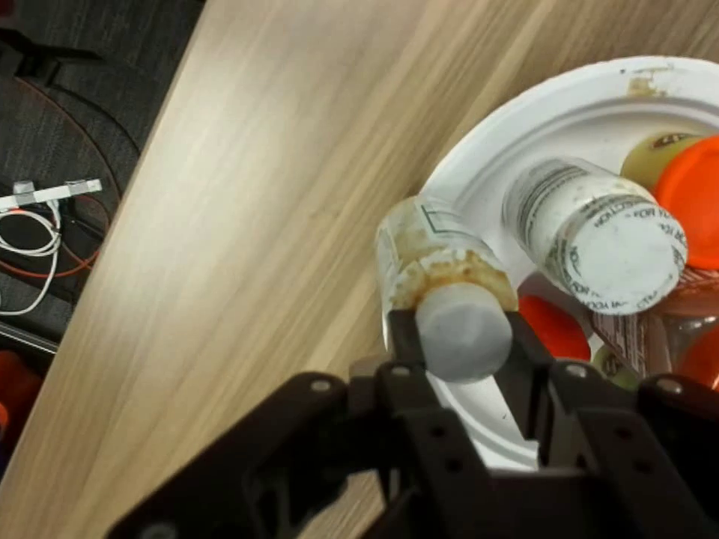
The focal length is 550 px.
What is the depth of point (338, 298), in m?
0.279
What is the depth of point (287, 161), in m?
0.257
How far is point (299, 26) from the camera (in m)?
0.238
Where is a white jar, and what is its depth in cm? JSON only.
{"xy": [613, 246], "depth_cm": 17.9}
